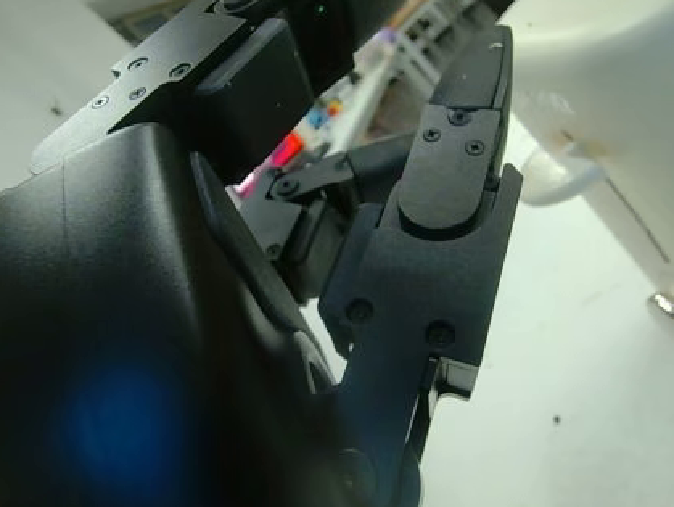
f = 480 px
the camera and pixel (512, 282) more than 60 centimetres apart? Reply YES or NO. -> NO
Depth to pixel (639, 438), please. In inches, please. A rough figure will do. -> 8 inches
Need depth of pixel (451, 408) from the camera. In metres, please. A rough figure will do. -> 0.31 metres
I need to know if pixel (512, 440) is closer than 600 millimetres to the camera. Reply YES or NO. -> YES
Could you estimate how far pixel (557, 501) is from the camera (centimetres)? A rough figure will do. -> 22 centimetres
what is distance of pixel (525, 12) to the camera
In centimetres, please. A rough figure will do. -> 17 centimetres
